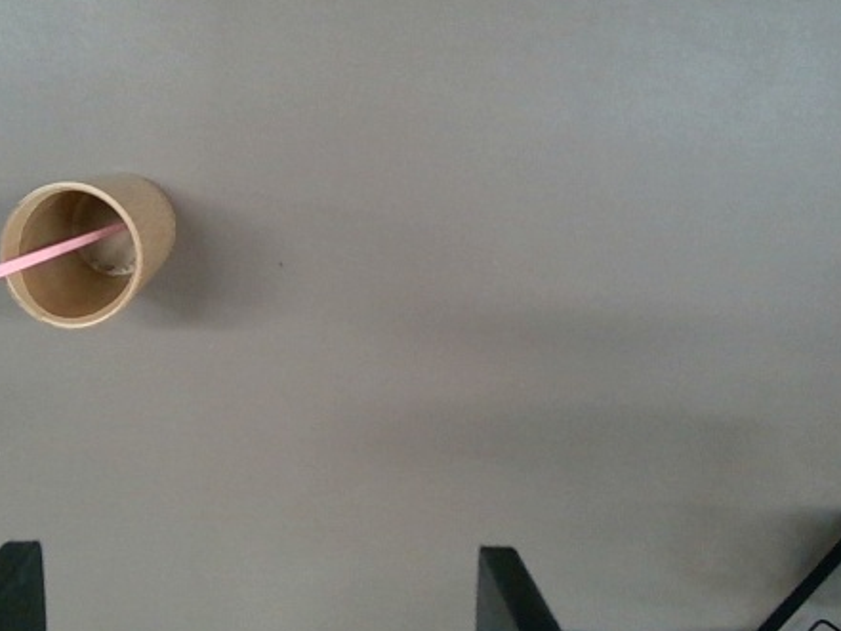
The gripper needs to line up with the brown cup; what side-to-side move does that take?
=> Left: 13.9 cm
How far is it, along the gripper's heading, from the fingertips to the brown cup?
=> 31.3 cm
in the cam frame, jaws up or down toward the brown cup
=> Up
